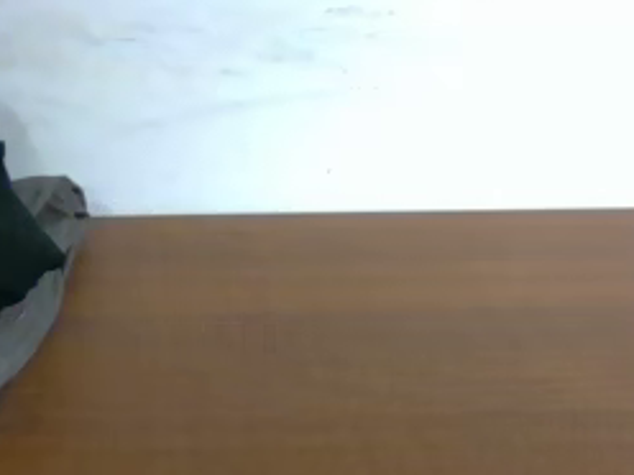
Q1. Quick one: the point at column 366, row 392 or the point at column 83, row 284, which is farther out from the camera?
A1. the point at column 83, row 284

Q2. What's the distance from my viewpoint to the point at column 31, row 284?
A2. approx. 0.428 m

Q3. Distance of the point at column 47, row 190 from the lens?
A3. approx. 0.540 m

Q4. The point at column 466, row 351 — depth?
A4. approx. 0.482 m

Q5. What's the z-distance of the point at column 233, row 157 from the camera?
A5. approx. 0.615 m

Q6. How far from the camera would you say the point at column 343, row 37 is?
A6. approx. 0.595 m

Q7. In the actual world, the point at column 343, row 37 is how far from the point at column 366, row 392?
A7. approx. 0.266 m

